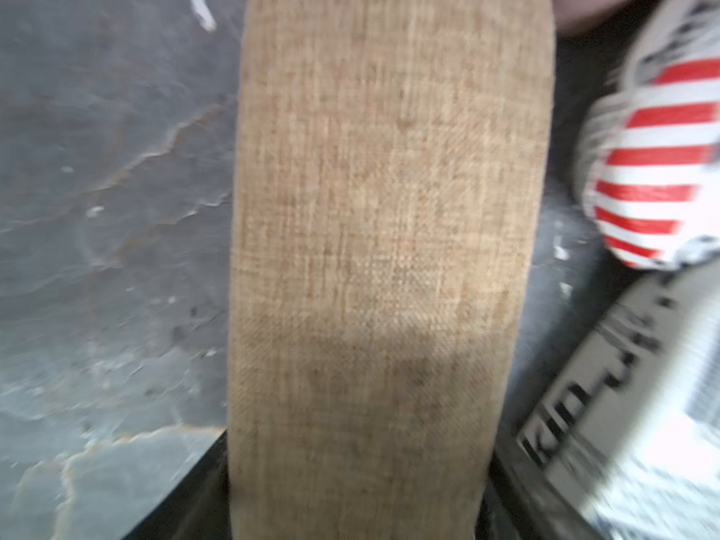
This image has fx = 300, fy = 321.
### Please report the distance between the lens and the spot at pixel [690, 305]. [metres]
0.077

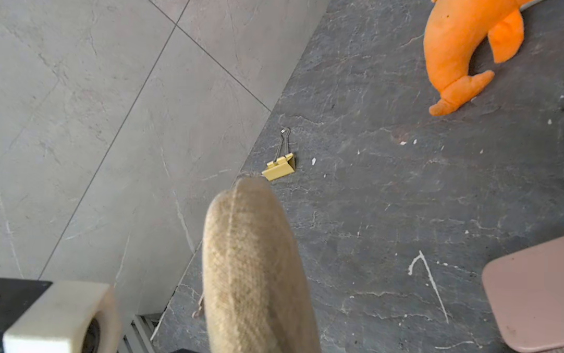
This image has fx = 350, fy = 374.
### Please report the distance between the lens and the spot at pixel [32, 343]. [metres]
0.099

